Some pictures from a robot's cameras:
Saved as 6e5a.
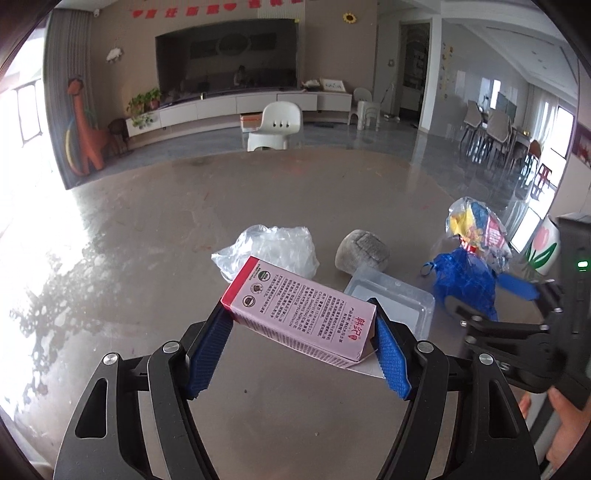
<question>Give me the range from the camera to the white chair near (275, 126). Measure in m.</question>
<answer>1.387</answer>
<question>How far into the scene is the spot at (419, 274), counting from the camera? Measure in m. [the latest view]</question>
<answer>0.244</answer>
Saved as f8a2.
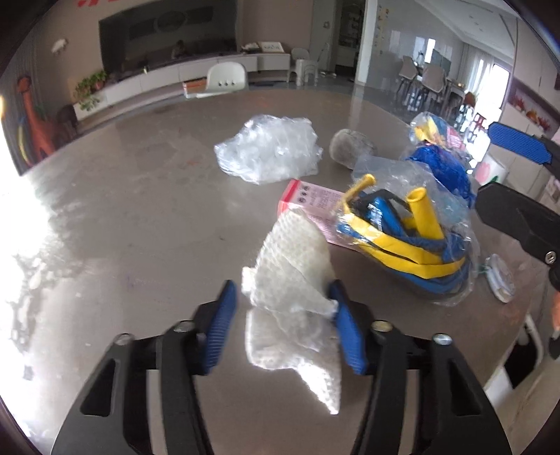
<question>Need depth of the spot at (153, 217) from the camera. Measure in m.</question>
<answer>0.179</answer>
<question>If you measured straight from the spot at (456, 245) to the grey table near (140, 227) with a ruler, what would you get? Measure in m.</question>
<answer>0.263</answer>
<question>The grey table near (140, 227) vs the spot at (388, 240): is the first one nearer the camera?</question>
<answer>No.</answer>
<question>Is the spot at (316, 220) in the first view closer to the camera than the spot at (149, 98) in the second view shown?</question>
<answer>Yes.</answer>
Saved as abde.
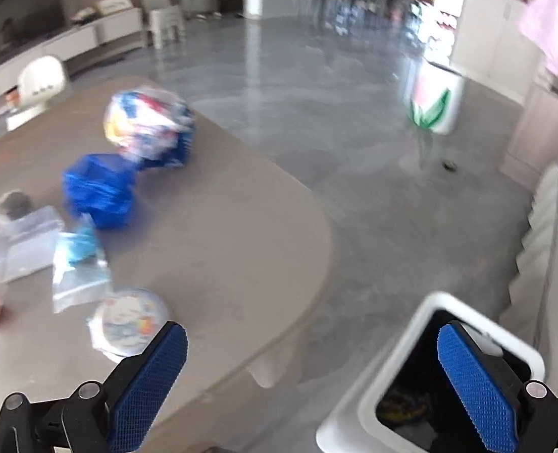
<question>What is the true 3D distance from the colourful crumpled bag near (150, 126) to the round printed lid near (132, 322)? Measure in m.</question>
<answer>0.203</answer>
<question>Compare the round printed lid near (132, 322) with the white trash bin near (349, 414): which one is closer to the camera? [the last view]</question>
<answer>round printed lid</answer>
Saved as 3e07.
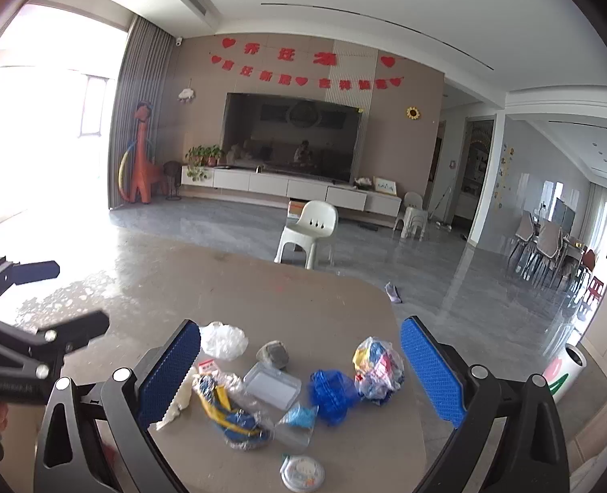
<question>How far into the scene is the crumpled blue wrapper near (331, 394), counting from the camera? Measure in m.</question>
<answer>0.332</answer>
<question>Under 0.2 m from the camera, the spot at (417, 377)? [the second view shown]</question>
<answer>Yes.</answer>
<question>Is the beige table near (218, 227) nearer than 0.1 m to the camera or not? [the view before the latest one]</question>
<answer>No.</answer>
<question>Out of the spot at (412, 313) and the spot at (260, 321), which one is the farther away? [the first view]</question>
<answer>spot at (412, 313)</answer>
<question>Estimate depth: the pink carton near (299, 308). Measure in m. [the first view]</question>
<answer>0.096</answer>
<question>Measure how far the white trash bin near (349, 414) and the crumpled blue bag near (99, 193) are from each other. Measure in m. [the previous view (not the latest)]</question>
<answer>0.337</answer>
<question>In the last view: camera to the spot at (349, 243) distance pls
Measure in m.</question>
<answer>2.407</answer>
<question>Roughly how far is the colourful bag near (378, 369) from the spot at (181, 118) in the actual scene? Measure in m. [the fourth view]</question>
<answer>3.508</answer>
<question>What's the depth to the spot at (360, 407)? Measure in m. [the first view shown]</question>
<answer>0.139</answer>
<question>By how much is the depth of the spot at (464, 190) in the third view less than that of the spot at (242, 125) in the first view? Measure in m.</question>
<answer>1.265</answer>
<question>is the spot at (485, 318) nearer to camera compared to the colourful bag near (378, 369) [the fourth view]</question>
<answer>No.</answer>
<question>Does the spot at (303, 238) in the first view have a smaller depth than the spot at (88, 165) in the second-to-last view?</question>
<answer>Yes.</answer>
